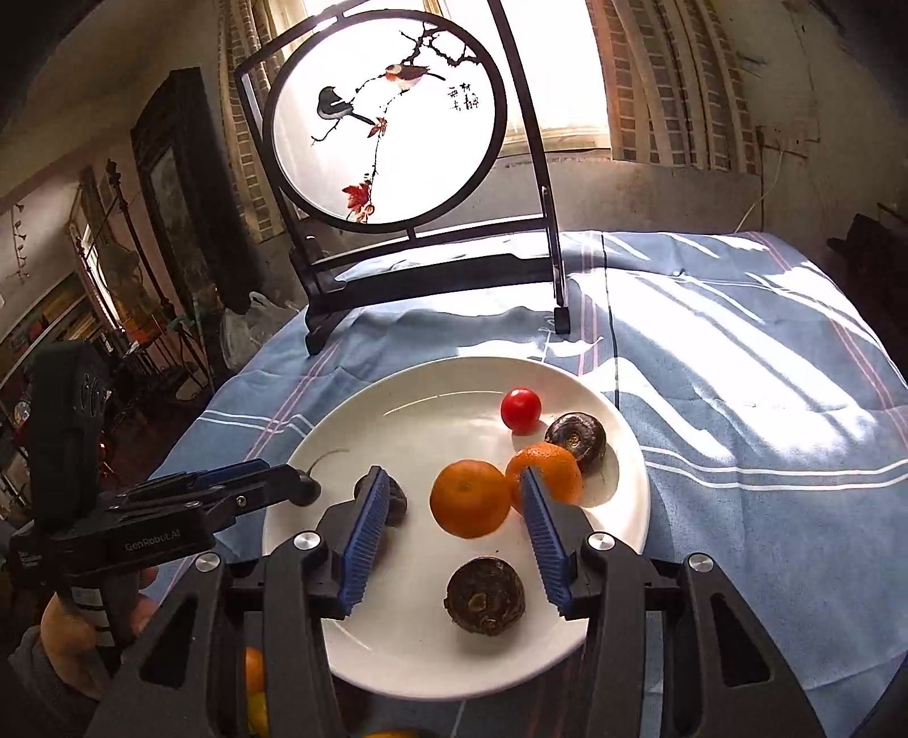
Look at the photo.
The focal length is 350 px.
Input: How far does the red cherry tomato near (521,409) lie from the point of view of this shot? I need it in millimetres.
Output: 244 millimetres.
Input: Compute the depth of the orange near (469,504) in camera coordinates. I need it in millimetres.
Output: 159 millimetres.
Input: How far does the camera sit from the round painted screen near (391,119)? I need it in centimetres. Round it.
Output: 31 centimetres.
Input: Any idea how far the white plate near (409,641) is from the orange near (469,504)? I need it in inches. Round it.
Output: 4 inches.
